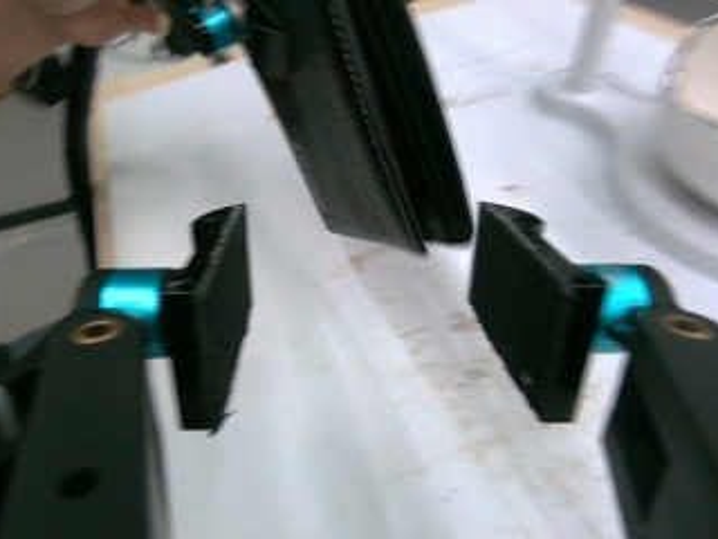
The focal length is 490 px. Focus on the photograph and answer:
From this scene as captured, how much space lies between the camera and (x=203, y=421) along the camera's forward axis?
84 millimetres

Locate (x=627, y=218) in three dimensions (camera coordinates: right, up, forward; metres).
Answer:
(0.159, 0.030, 0.302)

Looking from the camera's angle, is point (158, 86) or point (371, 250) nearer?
point (371, 250)

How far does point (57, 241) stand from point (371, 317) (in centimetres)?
133.3

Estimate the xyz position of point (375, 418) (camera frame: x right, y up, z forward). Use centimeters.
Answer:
(0.7, -6.8, 22.4)

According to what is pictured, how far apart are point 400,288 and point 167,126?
277 mm

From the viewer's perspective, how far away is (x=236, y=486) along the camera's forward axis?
205mm

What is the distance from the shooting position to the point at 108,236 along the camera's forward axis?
324mm

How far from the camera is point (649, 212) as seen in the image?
0.288 metres

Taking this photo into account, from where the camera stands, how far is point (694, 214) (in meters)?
0.284

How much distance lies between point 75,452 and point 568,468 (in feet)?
0.663

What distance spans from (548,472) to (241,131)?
1.090 ft

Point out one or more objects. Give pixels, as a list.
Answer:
- wallet (357, 124)

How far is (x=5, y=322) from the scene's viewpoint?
1.105 meters

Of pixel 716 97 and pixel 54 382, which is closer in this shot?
pixel 54 382

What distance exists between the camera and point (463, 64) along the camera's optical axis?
1.502 ft

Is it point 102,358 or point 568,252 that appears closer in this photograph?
point 102,358

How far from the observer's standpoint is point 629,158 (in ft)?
1.056
